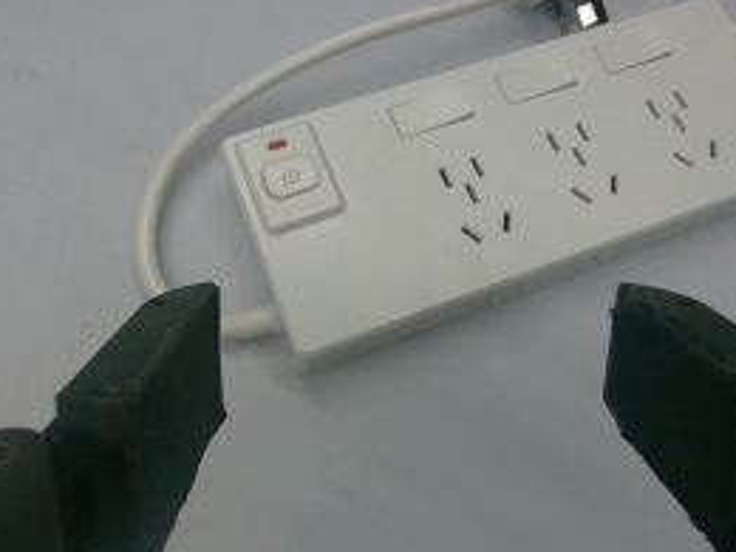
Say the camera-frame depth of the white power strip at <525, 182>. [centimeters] 22.0 centimeters
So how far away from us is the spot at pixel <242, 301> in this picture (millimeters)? 224 millimeters
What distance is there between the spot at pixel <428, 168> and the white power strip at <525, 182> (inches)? 1.4 inches
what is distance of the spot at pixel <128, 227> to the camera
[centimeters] 23.1 centimeters
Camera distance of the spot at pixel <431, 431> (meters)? 0.212 meters
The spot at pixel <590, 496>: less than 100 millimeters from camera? no
